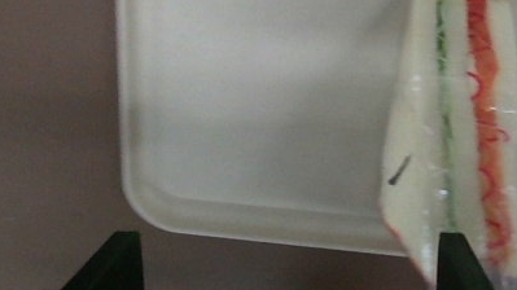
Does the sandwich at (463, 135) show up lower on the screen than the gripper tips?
no
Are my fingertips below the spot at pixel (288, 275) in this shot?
no
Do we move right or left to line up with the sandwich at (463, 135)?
right
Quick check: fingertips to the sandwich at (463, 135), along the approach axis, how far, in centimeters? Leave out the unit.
6.5
